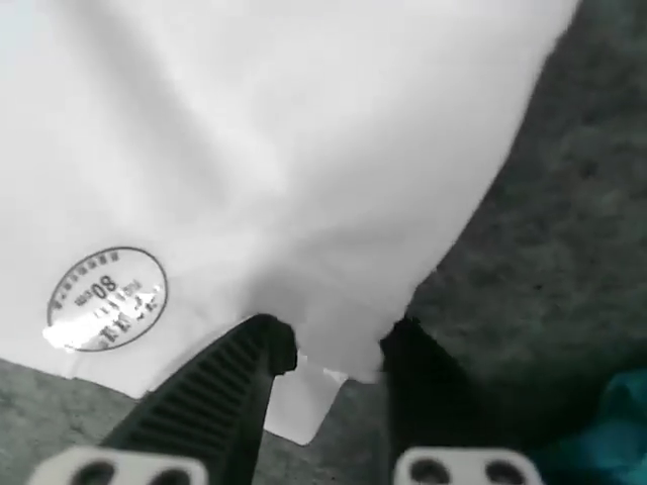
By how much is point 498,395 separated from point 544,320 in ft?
0.10

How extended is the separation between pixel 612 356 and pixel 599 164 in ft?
0.18

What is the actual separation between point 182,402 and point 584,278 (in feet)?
0.28

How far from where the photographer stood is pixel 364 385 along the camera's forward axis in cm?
12.6

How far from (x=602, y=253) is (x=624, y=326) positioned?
24 mm

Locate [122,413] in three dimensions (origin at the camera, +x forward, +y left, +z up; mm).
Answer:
(165, 76, -62)

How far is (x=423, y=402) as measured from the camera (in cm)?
9.1

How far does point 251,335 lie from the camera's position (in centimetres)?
11.2

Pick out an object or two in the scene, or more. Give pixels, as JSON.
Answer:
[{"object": "small label", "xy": [302, 405]}]

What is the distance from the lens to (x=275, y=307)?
119 millimetres

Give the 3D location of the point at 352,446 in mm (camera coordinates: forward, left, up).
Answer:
(156, -7, -69)

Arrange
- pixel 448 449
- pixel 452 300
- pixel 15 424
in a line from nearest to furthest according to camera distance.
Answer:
pixel 448 449 < pixel 452 300 < pixel 15 424

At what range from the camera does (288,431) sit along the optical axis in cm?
15.5

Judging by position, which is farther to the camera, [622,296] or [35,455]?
[35,455]

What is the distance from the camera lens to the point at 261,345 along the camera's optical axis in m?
0.11

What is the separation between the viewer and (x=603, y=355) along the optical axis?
0.11 metres

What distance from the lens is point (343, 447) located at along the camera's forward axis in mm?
157

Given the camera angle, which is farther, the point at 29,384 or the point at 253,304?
the point at 29,384
